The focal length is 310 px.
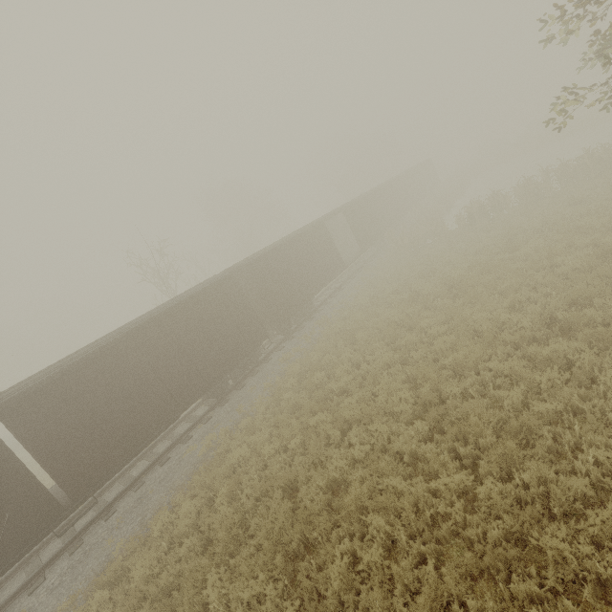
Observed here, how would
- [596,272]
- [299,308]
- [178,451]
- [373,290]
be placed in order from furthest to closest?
[373,290] → [299,308] → [178,451] → [596,272]

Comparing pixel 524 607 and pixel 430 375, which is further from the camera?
pixel 430 375

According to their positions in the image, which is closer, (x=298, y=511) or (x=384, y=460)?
(x=298, y=511)

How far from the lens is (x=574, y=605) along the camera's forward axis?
3.87 meters

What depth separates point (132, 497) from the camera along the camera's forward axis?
33.5 ft

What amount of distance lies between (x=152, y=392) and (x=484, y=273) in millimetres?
13929

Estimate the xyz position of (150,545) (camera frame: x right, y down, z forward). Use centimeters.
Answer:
(-423, 653, 834)

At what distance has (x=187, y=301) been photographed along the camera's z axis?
1269cm

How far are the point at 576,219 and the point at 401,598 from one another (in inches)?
628

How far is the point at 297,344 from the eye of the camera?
16.0 m

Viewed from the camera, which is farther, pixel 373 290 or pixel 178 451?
pixel 373 290

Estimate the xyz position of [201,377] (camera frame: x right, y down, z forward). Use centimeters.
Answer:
(-425, 289, 1241)

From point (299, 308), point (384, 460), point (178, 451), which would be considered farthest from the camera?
point (299, 308)

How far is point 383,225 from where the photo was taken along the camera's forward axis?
2714cm

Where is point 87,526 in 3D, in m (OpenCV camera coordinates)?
(-6.93, 6.99, 9.71)

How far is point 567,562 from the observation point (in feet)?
13.5

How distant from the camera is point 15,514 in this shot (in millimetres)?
8039

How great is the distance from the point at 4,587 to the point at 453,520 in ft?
43.3

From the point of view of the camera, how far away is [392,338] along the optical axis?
11992mm

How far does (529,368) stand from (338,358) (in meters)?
7.38

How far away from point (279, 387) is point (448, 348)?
6.85 meters
